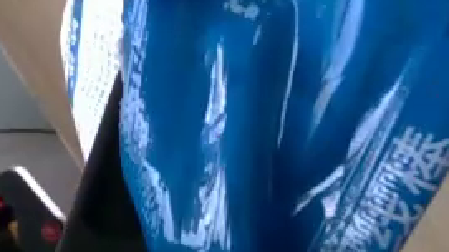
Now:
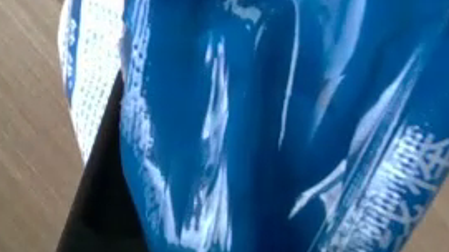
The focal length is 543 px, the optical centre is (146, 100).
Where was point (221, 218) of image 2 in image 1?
moved
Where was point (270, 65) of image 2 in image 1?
on the gripper
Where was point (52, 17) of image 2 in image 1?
out of view
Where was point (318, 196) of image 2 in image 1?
on the gripper
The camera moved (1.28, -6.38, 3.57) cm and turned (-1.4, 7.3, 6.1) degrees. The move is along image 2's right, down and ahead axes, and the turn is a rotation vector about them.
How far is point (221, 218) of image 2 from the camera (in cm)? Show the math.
In image 1: it moved, so can't triangulate
Depth by eye ≈ 6.7 cm
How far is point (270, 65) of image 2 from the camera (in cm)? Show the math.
In image 1: it moves with the camera, so can't triangulate
Depth by eye ≈ 6.4 cm
